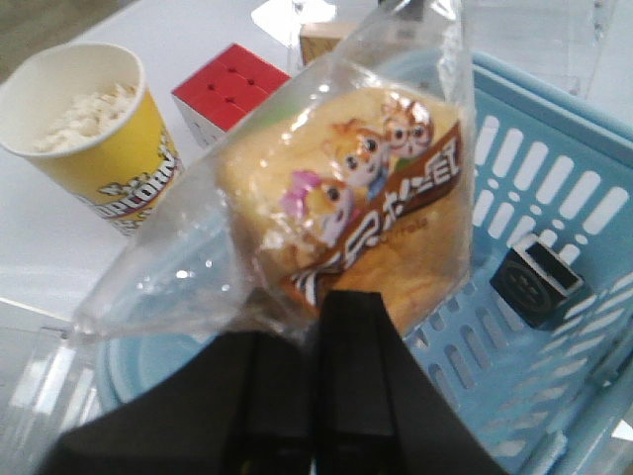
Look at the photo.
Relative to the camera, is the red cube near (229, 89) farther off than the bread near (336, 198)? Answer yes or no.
Yes
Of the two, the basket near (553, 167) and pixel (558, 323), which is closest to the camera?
basket near (553, 167)
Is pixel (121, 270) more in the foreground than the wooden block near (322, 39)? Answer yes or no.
Yes
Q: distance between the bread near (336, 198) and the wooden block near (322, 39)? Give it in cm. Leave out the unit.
44.0
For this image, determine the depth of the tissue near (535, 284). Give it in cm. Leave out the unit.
36.9
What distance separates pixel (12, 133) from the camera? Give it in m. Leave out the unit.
0.365
